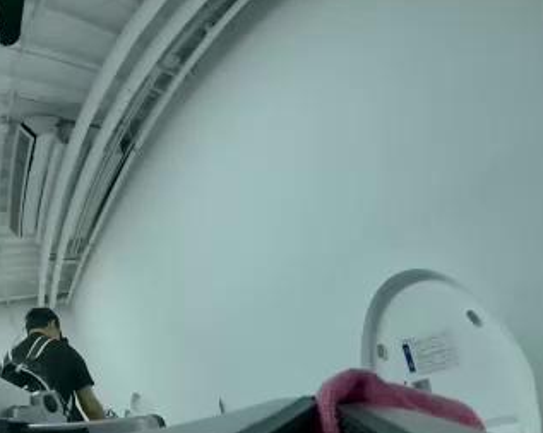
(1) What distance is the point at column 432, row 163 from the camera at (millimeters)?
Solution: 720
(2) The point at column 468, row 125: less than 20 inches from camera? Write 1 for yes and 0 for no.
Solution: 0
